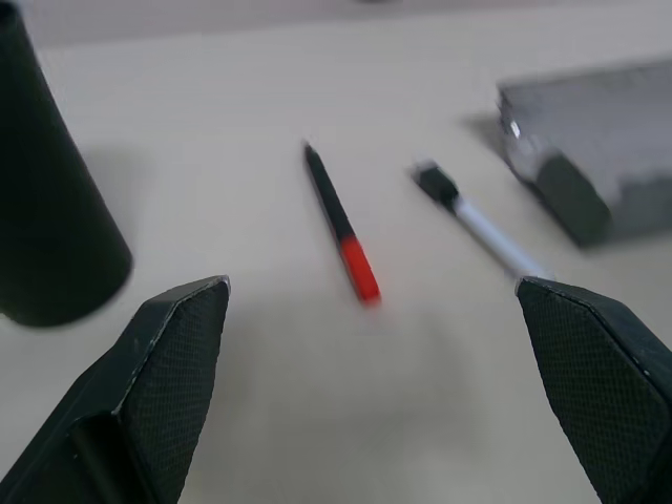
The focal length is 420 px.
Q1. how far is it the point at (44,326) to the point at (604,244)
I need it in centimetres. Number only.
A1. 25.7

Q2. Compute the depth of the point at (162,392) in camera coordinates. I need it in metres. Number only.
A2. 0.065

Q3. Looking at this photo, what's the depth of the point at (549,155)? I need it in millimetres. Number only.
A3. 220

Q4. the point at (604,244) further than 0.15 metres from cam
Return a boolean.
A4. True

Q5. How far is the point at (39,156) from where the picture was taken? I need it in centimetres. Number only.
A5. 14.1

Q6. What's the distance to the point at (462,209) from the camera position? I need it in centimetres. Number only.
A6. 21.3

